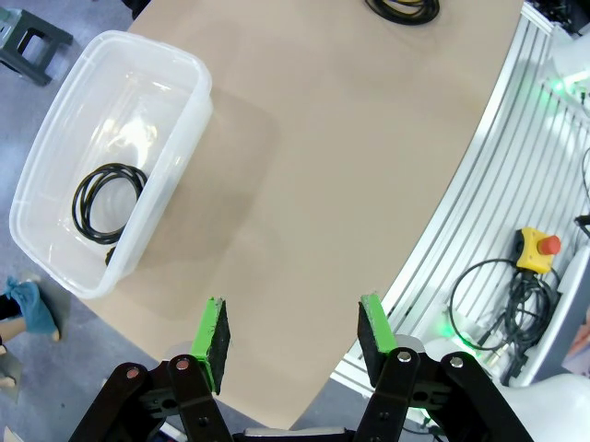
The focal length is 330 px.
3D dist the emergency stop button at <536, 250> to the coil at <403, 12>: 50.7 cm.
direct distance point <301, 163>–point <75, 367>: 168.8 cm.
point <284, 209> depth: 46.5 cm.
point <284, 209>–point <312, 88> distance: 18.4 cm.
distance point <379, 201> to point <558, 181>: 51.1 cm.
